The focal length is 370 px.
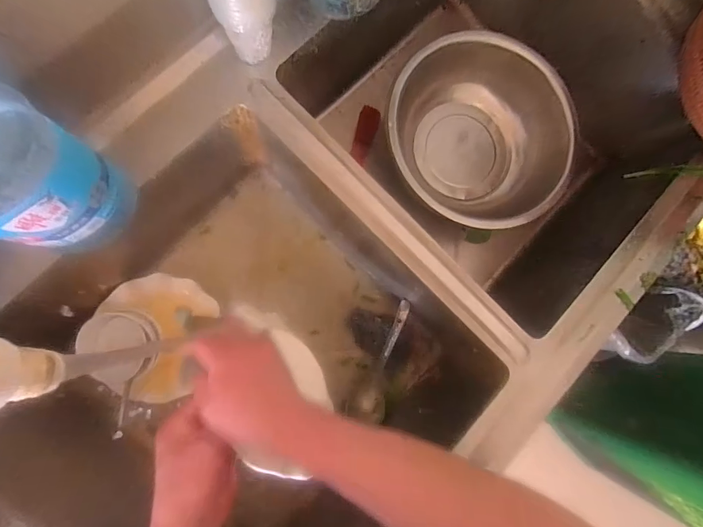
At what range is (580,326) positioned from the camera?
512 mm

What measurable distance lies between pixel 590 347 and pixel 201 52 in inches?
24.71

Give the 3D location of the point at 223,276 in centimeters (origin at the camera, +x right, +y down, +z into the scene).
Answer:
(-23.1, 2.3, 66.7)

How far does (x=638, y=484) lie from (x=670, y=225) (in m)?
0.911

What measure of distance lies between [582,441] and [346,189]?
1.221 metres

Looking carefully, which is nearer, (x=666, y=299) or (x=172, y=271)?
(x=172, y=271)

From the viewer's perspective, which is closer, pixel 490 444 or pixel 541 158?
pixel 490 444

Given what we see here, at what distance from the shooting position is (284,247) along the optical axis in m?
0.696

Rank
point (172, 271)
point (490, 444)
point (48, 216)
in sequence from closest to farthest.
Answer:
point (48, 216)
point (490, 444)
point (172, 271)

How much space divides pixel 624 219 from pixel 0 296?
83.6 centimetres

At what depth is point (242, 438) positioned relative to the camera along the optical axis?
0.329 m

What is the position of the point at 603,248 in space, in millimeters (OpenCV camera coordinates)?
(374, -22, 550)

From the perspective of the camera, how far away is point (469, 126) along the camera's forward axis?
732 mm

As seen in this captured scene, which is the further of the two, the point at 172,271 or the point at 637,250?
the point at 172,271

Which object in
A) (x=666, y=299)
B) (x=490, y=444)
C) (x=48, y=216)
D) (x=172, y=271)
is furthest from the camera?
(x=666, y=299)

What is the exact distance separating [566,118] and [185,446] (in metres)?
0.740

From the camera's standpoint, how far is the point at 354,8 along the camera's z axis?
467 mm

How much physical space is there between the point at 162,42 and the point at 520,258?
0.662 metres

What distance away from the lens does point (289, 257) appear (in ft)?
2.291

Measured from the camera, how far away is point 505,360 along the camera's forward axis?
1.613ft

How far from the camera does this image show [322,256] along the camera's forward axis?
0.708 meters

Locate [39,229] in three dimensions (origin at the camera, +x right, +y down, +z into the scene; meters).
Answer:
(-0.276, -0.030, 0.329)

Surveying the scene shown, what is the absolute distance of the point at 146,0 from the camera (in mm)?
382
